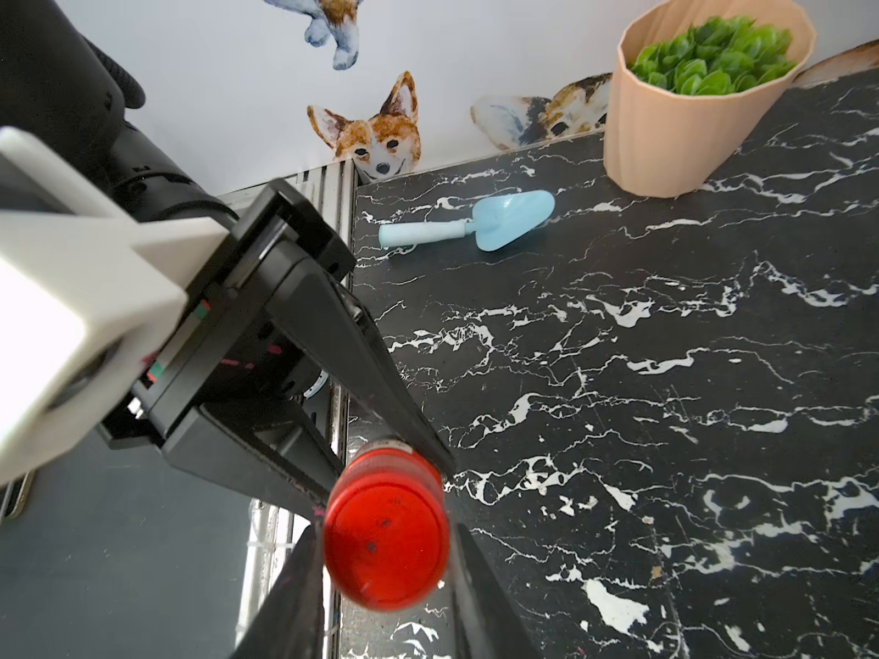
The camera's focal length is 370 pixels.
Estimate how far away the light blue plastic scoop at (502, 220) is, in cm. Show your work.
Actual size ≈ 16.2 cm
Edges: (409, 245), (553, 207)
Size in the image = √((553 - 409)² + (245 - 207)²) = 149 px
Depth = focal length · actual size / size in the image = 370 · 16.2 / 149 = 40.2 cm
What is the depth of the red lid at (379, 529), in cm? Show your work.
Actual size ≈ 3.0 cm
Edges: (324, 532), (448, 527)
Size in the image = √((448 - 324)² + (532 - 527)²) = 124 px
Depth = focal length · actual size / size in the image = 370 · 3.0 / 124 = 9.0 cm
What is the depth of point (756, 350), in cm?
31.4
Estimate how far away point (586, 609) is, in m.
0.278
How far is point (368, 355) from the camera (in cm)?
11.5
